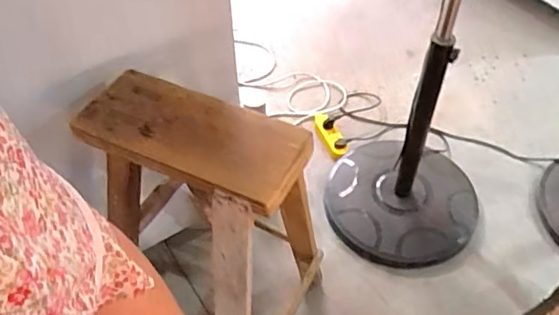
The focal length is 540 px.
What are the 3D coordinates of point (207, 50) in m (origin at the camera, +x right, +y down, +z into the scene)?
(-0.128, -0.189, 0.965)

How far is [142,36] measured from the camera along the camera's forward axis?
2.997 ft

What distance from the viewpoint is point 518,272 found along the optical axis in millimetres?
1508

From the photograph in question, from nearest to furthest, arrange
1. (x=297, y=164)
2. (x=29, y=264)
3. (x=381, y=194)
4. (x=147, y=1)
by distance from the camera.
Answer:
(x=29, y=264) → (x=297, y=164) → (x=147, y=1) → (x=381, y=194)

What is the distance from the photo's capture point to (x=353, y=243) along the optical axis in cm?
150.6

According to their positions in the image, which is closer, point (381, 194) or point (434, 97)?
point (434, 97)

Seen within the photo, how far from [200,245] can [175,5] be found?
809 millimetres

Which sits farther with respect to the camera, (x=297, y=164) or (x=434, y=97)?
(x=434, y=97)

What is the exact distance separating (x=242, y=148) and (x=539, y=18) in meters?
2.032

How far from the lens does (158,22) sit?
90.5 centimetres

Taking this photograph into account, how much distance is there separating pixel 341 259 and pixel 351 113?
0.550 metres

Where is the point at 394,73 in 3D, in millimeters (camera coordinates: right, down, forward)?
(438, -318, 2072)

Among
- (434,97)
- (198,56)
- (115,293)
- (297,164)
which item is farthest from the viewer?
(434,97)

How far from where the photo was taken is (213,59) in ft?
3.209

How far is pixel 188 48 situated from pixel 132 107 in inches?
6.82

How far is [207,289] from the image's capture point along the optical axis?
1.451m

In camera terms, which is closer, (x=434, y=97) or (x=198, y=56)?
(x=198, y=56)

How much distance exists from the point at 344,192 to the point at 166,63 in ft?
2.704

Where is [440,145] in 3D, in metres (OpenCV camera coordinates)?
(0.519, -0.039, 1.751)

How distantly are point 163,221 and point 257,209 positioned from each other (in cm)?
56.5

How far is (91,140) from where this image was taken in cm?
81.9

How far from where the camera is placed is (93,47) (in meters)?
0.891

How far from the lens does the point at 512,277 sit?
149.5 centimetres
